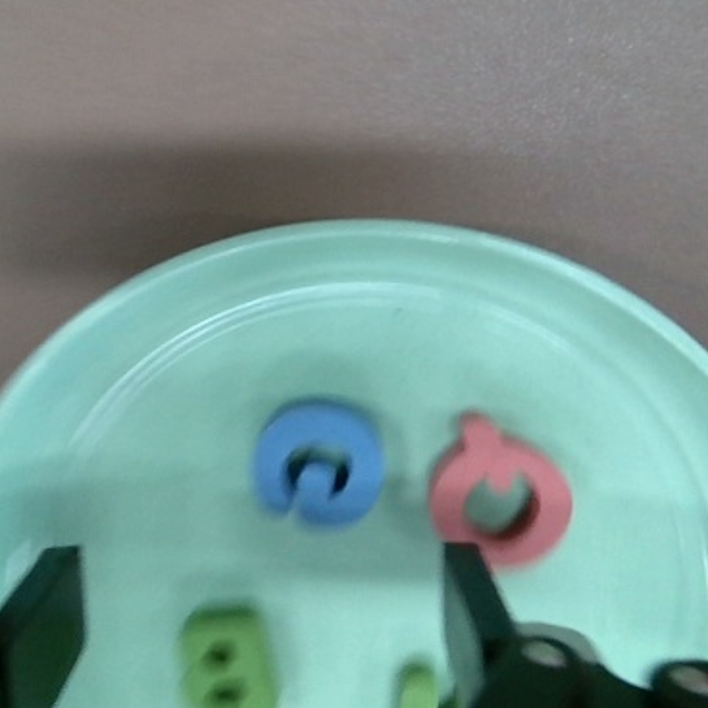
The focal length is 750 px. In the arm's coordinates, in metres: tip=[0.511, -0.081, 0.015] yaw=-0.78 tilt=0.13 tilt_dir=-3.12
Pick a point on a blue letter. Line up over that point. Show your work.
Blue letter: pixel (312, 462)
Spot straight below the gripper: (274, 517)
Error right in the image: about 0.010 m
Error up in the image: about 0.016 m
Image right, in the arm's axes = (cos(yaw), sin(yaw)) = (cos(-0.78), sin(-0.78)) = (0.711, -0.703)
Image up, in the arm's axes = (-sin(yaw), cos(yaw)) = (0.703, 0.711)
Move = error right * image right + error up * image up = 0.010 * (0.711, -0.703) + 0.016 * (0.703, 0.711) = (0.018, 0.004) m
Goal = tip + move = (0.511, -0.081) + (0.018, 0.004) = (0.529, -0.077) m
Length of the move = sqrt(0.018^2 + 0.004^2) = 0.018 m
Lined up to begin with (within 0.02 m)? 0.018 < 0.02, so yes
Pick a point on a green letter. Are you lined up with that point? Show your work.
Green letter: pixel (226, 662)
Spot straight below the gripper: (274, 517)
Error right in the image: about -0.012 m
Error up in the image: about -0.037 m
Image right, in the arm's axes = (cos(yaw), sin(yaw)) = (cos(-0.78), sin(-0.78)) = (0.711, -0.703)
Image up, in the arm's axes = (-sin(yaw), cos(yaw)) = (0.703, 0.711)
Move = error right * image right + error up * image up = -0.012 * (0.711, -0.703) + (-0.037) * (0.703, 0.711) = (-0.035, -0.018) m
Goal = tip + move = (0.511, -0.081) + (-0.035, -0.018) = (0.476, -0.099) m
Length of the move = sqrt((-0.035)^2 + (-0.018)^2) = 0.039 m
Lined up (within 0.02 m)? 0.039 >= 0.02, so no
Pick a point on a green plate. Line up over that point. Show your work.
Green plate: pixel (381, 314)
Spot straight below the gripper: (274, 517)
Error right in the image: about 0.026 m
Error up in the image: about 0.053 m
Image right, in the arm's axes = (cos(yaw), sin(yaw)) = (cos(-0.78), sin(-0.78)) = (0.711, -0.703)
Image up, in the arm's axes = (-sin(yaw), cos(yaw)) = (0.703, 0.711)
Move = error right * image right + error up * image up = 0.026 * (0.711, -0.703) + 0.053 * (0.703, 0.711) = (0.056, 0.019) m
Goal = tip + move = (0.511, -0.081) + (0.056, 0.019) = (0.567, -0.062) m
Length of the move = sqrt(0.056^2 + 0.019^2) = 0.059 m
Lined up to begin with (within 0.02 m)? 0.059 >= 0.02, so no
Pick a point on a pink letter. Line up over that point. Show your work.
Pink letter: pixel (505, 491)
Spot straight below the gripper: (274, 517)
Error right in the image: about 0.056 m
Error up in the image: about 0.010 m
Image right, in the arm's axes = (cos(yaw), sin(yaw)) = (cos(-0.78), sin(-0.78)) = (0.711, -0.703)
Image up, in the arm's axes = (-sin(yaw), cos(yaw)) = (0.703, 0.711)
Move = error right * image right + error up * image up = 0.056 * (0.711, -0.703) + 0.010 * (0.703, 0.711) = (0.047, -0.032) m
Goal = tip + move = (0.511, -0.081) + (0.047, -0.032) = (0.558, -0.113) m
Length of the move = sqrt(0.047^2 + (-0.032)^2) = 0.057 m
Lined up to begin with (within 0.02 m)? 0.057 >= 0.02, so no
